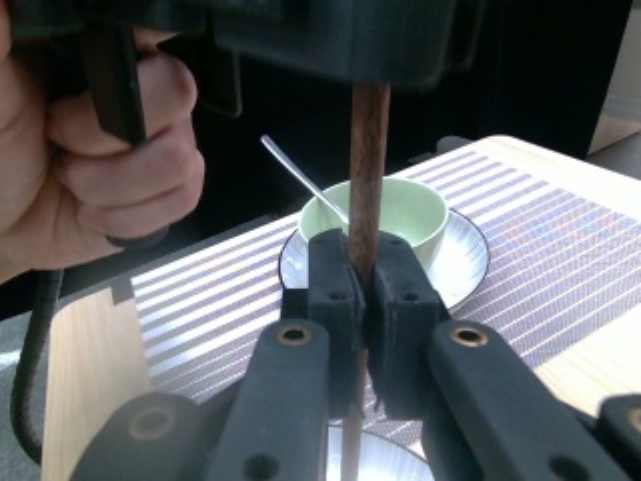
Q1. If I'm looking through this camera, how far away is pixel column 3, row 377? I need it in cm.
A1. Approx. 125.6 centimetres

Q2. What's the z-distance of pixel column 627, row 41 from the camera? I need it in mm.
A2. Approx. 1398 millimetres

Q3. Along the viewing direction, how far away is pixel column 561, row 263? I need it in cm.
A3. Approx. 37.7 centimetres

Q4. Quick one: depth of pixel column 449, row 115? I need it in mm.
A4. Approx. 1729 millimetres

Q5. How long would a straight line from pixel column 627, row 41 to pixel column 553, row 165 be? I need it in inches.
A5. Approx. 49.7 inches

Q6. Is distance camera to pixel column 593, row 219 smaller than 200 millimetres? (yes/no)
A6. No

